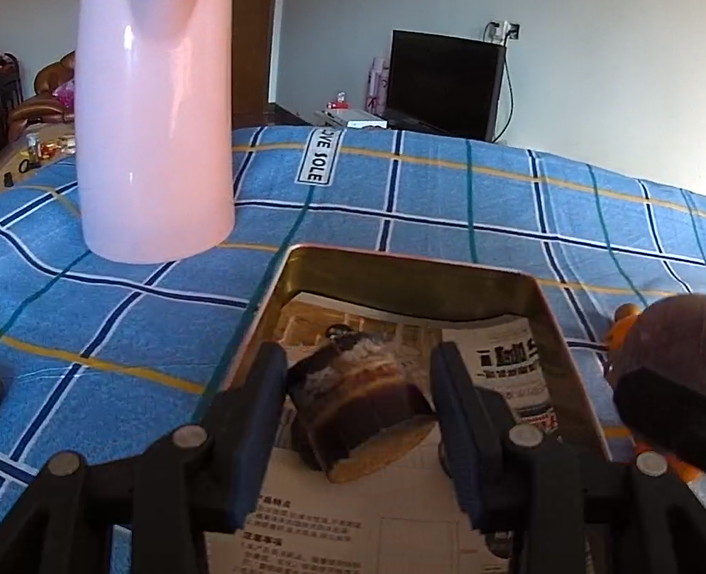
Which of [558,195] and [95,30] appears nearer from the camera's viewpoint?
[95,30]

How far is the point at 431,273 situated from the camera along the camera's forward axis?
0.255 m

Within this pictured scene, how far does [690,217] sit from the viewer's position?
42.1cm

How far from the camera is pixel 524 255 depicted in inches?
14.52

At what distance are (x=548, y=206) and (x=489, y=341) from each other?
0.229 metres

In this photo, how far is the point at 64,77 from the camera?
2623 mm

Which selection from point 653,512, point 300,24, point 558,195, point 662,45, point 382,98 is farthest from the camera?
point 300,24

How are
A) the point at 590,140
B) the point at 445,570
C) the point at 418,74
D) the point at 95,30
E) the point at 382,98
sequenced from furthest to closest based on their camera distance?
the point at 382,98
the point at 418,74
the point at 590,140
the point at 95,30
the point at 445,570

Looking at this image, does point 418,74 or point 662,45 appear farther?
point 418,74

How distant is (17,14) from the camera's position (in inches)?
94.14

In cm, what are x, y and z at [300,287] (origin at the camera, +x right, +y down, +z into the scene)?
(-3.3, 0.0, 27.0)

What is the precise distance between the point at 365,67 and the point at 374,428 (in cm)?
286.3

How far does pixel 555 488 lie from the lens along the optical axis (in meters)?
0.064

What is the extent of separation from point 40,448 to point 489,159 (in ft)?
1.524

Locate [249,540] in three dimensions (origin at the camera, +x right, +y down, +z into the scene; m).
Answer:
(-0.040, 0.099, 0.144)

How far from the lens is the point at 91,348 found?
21.4cm

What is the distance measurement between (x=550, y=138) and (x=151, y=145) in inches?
63.04

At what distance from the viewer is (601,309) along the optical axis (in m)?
0.303

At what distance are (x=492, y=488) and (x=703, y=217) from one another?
56.5 centimetres

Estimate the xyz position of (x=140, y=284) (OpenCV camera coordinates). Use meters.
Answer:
(-0.146, 0.001, 0.274)

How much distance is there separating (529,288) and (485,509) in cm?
20.0

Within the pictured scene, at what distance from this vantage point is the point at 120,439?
0.170m

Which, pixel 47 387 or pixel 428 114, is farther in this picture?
pixel 428 114
